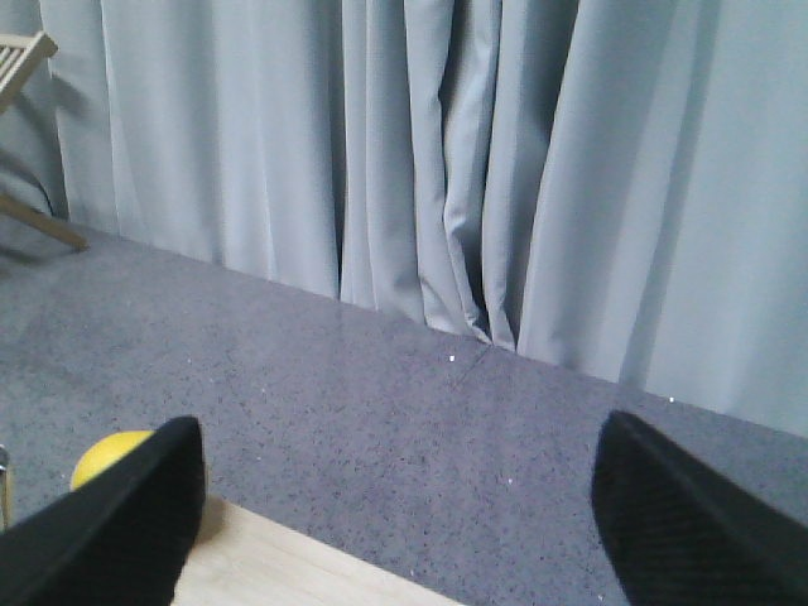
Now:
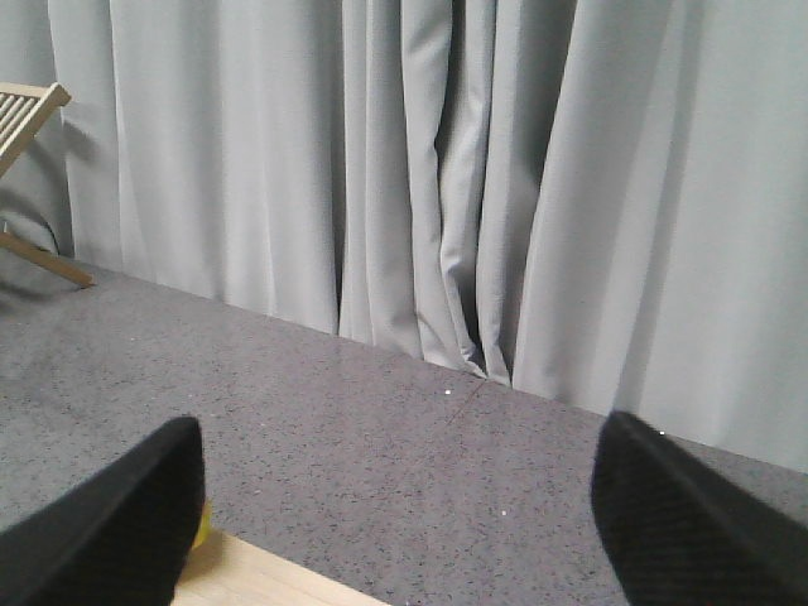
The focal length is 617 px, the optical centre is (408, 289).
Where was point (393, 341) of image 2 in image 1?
[395, 304]
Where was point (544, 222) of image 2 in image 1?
[554, 182]
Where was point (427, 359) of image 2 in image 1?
[430, 323]
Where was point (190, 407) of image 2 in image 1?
[188, 372]
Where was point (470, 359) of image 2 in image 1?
[474, 324]
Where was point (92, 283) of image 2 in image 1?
[88, 246]
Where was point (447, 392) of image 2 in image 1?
[451, 358]
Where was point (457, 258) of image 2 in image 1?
[461, 218]
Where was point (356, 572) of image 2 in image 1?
[360, 541]
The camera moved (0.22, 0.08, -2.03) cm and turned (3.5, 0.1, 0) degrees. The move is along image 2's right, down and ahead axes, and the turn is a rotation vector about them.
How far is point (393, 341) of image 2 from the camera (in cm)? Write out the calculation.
Same point in image 1: (395, 304)
Lens distortion: small
With the camera's turn undone = (395, 304) rotated by (-3.5, -0.1, 0) degrees = (394, 342)
Parallax in x = 394 - 393 = 1 px, too small to triangulate
Depth by eye ≈ 73.7 cm
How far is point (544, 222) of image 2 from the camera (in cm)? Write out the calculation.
Same point in image 1: (554, 182)
Lens distortion: small
With the camera's turn undone = (554, 182) rotated by (-3.5, -0.1, 0) degrees = (552, 220)
Parallax in x = 552 - 544 = 8 px, too small to triangulate
Depth by eye ≈ 59.8 cm
